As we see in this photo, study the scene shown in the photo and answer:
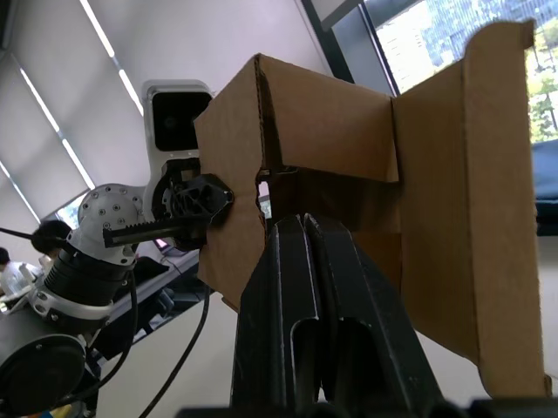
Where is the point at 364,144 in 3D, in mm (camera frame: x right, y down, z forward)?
(31, -22, 122)

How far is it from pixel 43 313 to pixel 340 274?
287 mm

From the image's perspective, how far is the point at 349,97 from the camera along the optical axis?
0.119 metres

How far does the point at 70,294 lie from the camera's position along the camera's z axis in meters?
0.271

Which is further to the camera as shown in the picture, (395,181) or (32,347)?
(32,347)

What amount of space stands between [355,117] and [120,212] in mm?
224

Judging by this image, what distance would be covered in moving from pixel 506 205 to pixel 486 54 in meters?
0.033

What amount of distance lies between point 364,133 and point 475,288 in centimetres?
6.4

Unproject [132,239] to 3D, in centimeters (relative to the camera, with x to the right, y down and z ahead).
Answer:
(-8.0, 1.9, 18.7)

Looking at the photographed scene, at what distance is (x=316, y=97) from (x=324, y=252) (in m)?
0.063

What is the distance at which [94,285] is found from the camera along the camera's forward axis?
0.914ft

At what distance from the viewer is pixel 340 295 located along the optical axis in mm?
61

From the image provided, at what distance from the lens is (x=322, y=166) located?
11.4cm

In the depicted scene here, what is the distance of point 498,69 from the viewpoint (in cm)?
7.2

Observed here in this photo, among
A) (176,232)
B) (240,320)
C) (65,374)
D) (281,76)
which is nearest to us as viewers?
(240,320)

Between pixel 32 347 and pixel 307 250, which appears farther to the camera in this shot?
pixel 32 347

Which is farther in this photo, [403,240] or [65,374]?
[65,374]

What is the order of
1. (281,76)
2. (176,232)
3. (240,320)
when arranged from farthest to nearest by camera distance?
(176,232) → (281,76) → (240,320)

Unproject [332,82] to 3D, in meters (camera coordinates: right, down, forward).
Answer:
(0.018, -0.042, 0.116)

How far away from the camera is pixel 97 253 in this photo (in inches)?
10.78

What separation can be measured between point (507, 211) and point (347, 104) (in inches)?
2.47

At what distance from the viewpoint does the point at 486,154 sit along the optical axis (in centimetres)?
7.6

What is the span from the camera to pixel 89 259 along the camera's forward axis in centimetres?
27.3
